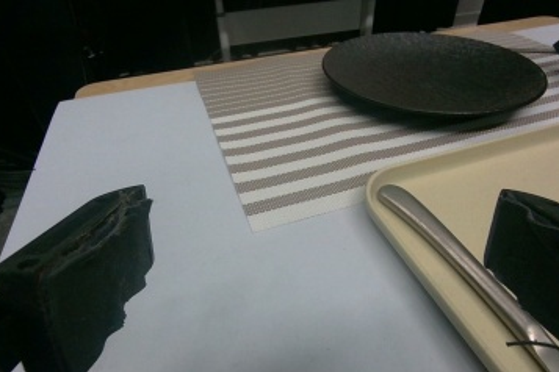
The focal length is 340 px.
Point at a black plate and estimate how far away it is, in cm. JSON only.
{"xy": [434, 74], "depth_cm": 35.7}
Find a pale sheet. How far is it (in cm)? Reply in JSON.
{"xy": [135, 157], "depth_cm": 26.9}
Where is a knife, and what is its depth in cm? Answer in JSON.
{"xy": [456, 258], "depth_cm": 17.7}
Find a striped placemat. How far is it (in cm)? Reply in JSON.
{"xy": [292, 147], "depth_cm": 27.3}
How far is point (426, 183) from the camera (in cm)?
22.9
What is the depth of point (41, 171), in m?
0.260
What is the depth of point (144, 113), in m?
0.327
